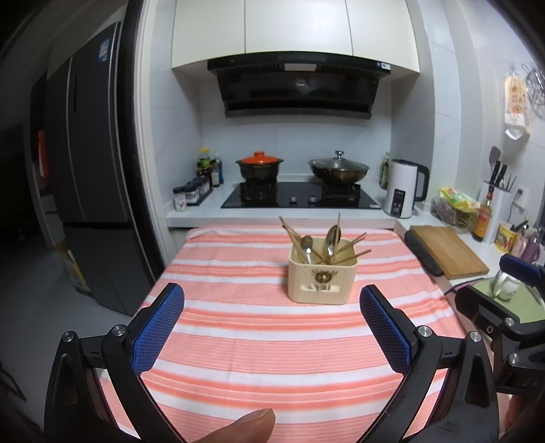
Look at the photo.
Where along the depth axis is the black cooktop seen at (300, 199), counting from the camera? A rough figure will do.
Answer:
101 cm.
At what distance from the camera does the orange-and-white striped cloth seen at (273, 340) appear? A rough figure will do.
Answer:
40 cm.
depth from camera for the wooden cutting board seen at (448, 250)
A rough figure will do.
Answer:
51 cm.
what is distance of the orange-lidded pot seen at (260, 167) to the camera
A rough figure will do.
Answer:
99 cm.
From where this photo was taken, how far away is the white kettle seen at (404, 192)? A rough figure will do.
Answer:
74 cm.
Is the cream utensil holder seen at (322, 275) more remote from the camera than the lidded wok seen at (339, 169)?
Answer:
No.
